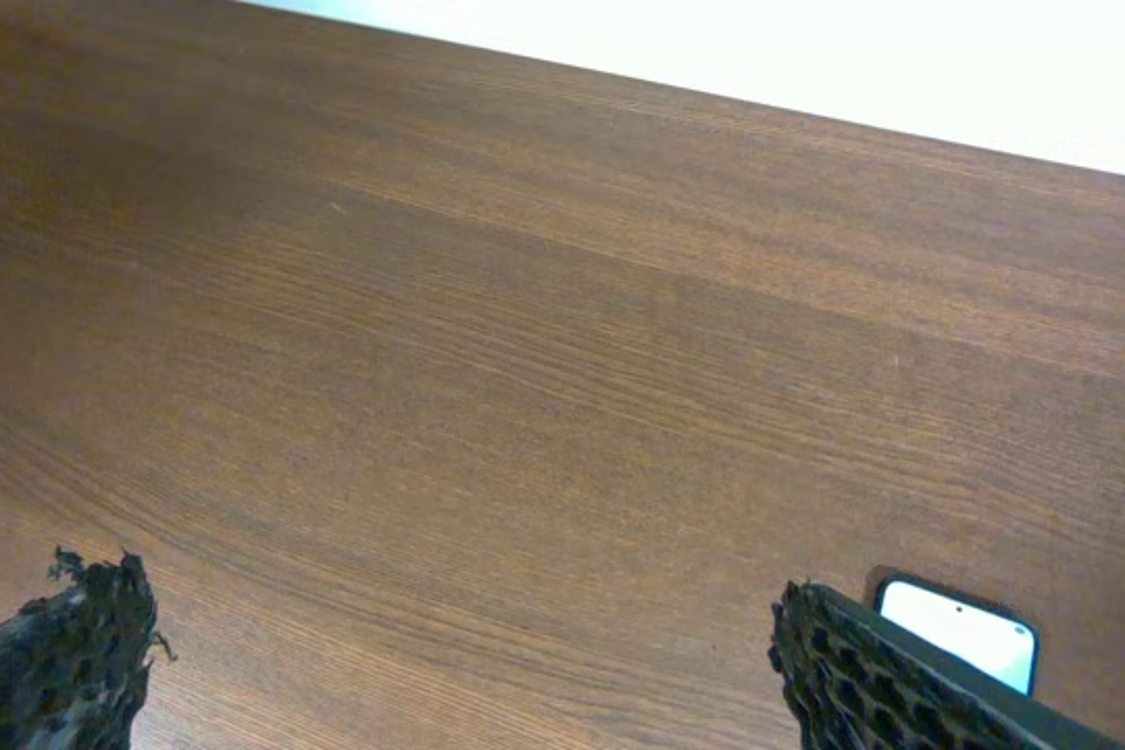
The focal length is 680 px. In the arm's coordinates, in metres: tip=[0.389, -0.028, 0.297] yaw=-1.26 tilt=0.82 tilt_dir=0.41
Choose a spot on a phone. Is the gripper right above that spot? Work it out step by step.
Phone: pixel (965, 626)
Where the gripper would land: (526, 626)
Gap right in the picture ≈ 0.234 m
Gap up in the picture ≈ 0.002 m
Picture right, in the arm's axes = (cos(yaw), sin(yaw)) = (cos(-1.26), sin(-1.26)) = (0.306, -0.952)
Picture up, in the arm's axes = (-sin(yaw), cos(yaw)) = (0.952, 0.306)
Move = gap right × picture right + gap up × picture up = 0.234 × (0.306, -0.952) + 0.002 × (0.952, 0.306) = (0.074, -0.222) m
Target = tip + move = (0.389, -0.028) + (0.074, -0.222) = (0.463, -0.250) m
Distance to move = √(0.074² + (-0.222)²) = 0.234 m
Lined up (within 0.02 m)? 0.234 ≥ 0.02, so no
